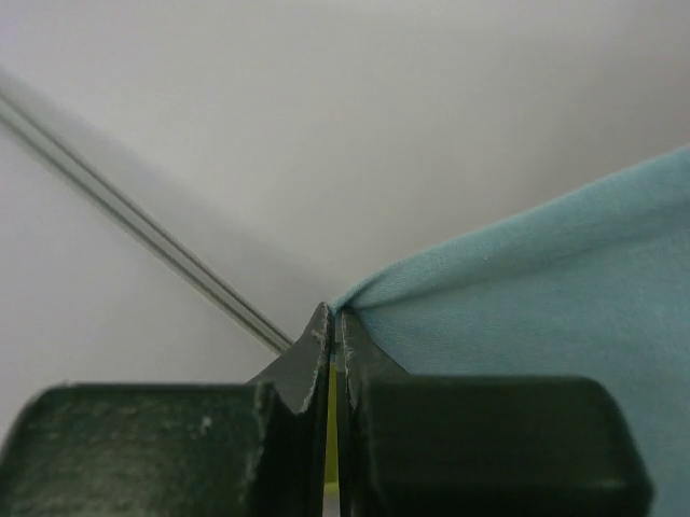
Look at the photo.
Comparing how far the spot at (215, 21) and the spot at (356, 171) are from the camera, the farther is the spot at (356, 171).
The real-world distance between the spot at (624, 42) and the spot at (16, 229) is approximately 0.73 meters.
The spot at (271, 343) sits 0.78 meters from the camera.
The picture puts the spot at (498, 29) at a depth of 0.47 meters.
The spot at (239, 271) is at a depth of 0.70 meters.
The picture puts the spot at (16, 229) at a depth of 0.48 meters.
The depth of the spot at (624, 42) is 0.48 meters.
